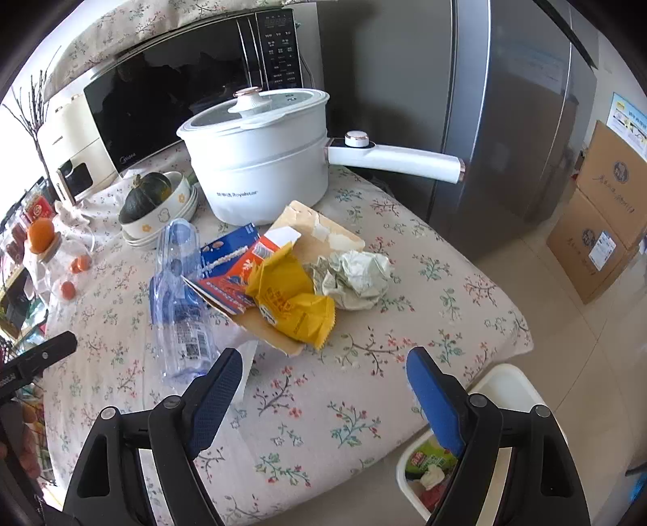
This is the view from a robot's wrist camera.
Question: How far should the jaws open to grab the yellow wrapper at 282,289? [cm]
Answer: approximately 5.8 centimetres

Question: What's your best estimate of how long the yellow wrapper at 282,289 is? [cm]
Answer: approximately 9.8 centimetres

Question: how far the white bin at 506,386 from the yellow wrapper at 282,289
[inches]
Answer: approximately 13.5 inches

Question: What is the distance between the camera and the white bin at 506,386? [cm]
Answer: approximately 27.2 centimetres

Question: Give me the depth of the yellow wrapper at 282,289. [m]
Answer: approximately 0.251 metres

